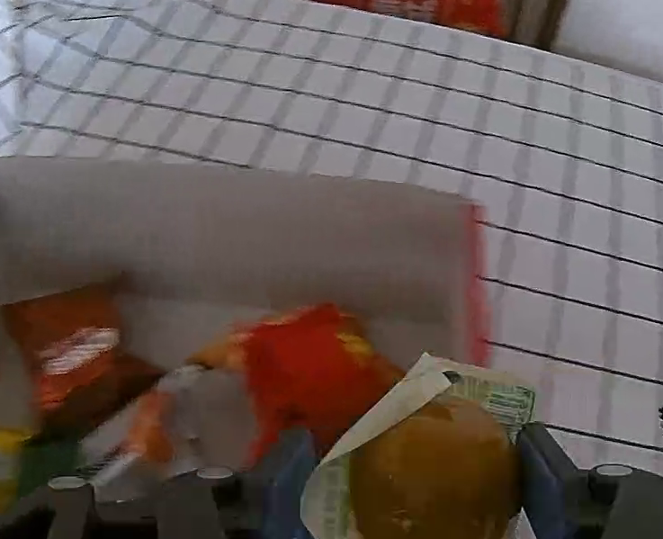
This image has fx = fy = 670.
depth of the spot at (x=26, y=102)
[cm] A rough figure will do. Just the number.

52

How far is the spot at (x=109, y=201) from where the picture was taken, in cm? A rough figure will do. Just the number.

35

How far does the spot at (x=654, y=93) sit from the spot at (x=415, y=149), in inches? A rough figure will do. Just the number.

10

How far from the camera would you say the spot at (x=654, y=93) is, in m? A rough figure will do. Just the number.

0.55

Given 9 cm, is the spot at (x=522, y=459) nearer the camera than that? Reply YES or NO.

NO

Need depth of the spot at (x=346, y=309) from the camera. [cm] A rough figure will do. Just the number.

39

